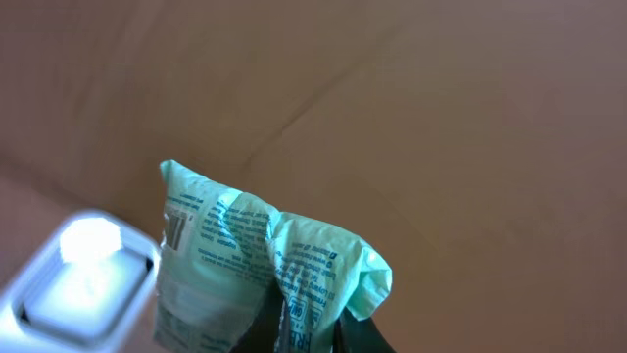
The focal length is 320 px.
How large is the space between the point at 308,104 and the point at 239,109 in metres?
0.065

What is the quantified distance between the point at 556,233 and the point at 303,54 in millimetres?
306

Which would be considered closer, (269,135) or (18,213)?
(269,135)

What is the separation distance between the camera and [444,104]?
26.1cm

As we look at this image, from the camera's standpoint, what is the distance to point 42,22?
263mm

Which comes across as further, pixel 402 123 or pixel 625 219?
pixel 625 219

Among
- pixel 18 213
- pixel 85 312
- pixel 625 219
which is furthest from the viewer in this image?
pixel 18 213

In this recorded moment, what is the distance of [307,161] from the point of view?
0.309m

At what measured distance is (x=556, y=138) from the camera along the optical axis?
270 millimetres

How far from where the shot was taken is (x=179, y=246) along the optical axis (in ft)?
0.333

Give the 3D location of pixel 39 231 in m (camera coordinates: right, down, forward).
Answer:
(-0.291, 0.061, 0.338)

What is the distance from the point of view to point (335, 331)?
0.062m

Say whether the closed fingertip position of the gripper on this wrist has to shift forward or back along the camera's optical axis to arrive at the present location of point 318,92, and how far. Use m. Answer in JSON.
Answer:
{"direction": "forward", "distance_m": 0.170}

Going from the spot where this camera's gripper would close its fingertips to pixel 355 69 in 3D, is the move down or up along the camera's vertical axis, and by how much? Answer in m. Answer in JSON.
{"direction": "up", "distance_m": 0.118}

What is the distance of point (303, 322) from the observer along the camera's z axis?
0.067m

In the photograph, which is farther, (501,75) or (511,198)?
(511,198)

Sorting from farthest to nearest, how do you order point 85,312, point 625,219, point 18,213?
point 18,213 → point 625,219 → point 85,312

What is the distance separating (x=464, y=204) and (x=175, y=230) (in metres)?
0.295

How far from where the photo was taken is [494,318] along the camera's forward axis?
1.377 ft

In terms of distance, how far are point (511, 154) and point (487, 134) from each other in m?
0.033

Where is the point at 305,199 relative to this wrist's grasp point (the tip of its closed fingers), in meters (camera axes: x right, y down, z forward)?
(-0.006, -0.009, 0.247)

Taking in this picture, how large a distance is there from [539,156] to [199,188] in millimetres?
300

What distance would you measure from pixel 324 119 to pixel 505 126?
154 mm

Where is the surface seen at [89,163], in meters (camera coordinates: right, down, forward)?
(-0.245, -0.013, 0.350)

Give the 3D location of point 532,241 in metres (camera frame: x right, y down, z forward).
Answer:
(0.232, 0.070, 0.330)

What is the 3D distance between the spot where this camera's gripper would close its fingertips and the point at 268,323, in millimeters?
33

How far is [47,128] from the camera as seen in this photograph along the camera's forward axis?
32.8cm
